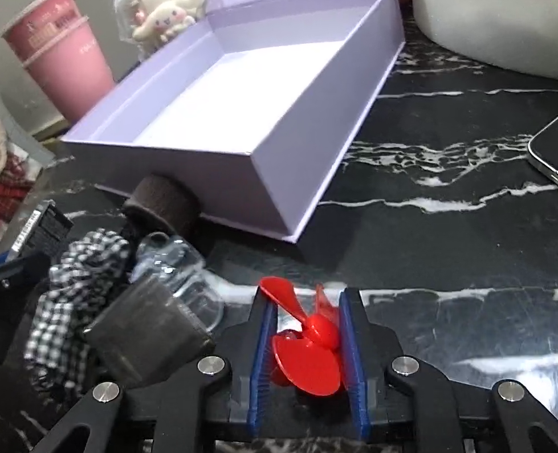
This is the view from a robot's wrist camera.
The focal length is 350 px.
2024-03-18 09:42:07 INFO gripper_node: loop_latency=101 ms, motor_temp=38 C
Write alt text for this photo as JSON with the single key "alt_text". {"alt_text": "Gripper jaws around a small red propeller-shaped object above a dark, white-veined surface, with an open lilac box and assorted small items nearby."}
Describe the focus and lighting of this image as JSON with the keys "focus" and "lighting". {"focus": "slightly soft overall", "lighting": "indoor light with bright reflections on the glossy surface"}
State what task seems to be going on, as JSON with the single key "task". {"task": "picking up or holding a small red propeller-like object with the gripper, possibly to place it in the open box"}
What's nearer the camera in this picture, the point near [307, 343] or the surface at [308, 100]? The point near [307, 343].
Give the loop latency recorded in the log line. 101 ms
